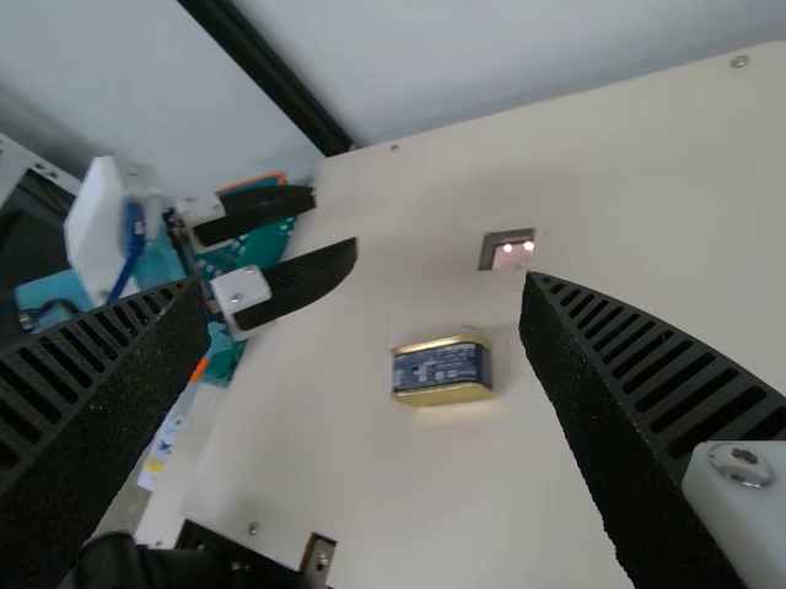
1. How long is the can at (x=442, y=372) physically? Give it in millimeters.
96
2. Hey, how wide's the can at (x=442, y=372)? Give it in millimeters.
65
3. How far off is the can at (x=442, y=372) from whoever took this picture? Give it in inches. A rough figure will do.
18
